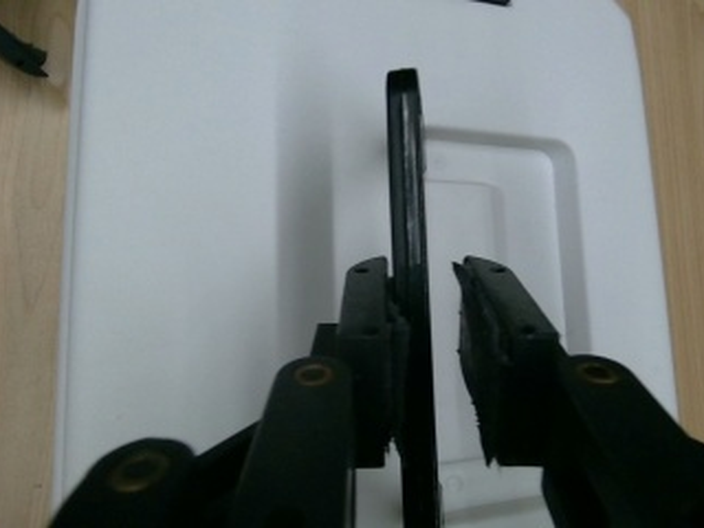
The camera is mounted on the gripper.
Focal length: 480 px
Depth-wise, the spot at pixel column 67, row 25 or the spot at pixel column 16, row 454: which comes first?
The spot at pixel column 16, row 454

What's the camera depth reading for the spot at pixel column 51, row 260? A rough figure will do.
Roughly 25 centimeters

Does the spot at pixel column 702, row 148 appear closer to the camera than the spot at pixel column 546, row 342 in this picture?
No

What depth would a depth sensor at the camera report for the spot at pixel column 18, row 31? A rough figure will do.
Roughly 26 centimeters

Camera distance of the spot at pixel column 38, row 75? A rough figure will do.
Roughly 25 centimeters

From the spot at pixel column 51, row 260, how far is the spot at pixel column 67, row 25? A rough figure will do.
Roughly 13 centimeters

